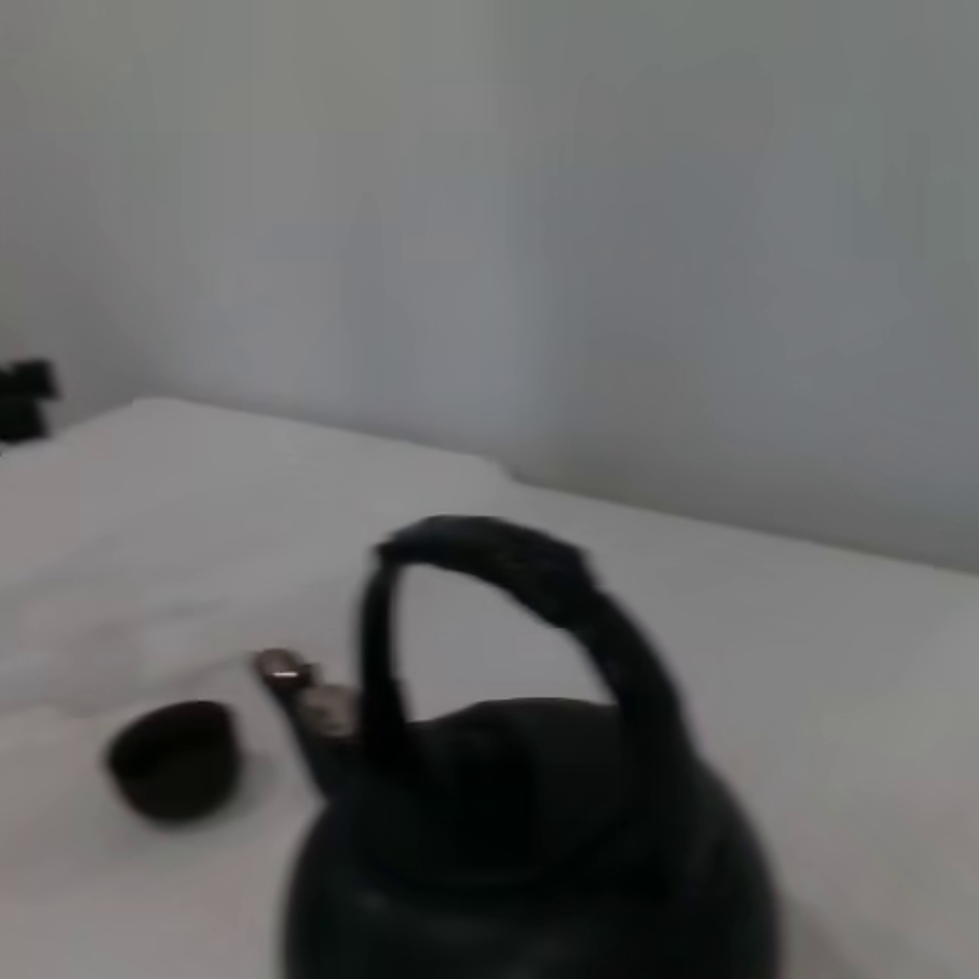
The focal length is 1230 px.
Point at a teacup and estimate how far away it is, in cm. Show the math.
Pixel: (174, 761)
Opposite edges: (162, 709), (188, 820)
Size in the image = sqrt((188 - 162)**2 + (820 - 709)**2) = 114 px
Actual size ~ 4.6 cm
Depth = focal length * actual size / size in the image = 1230 * 4.6 / 114 = 49.6 cm
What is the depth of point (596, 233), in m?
0.683
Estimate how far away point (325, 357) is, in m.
0.900
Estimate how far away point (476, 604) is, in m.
0.616
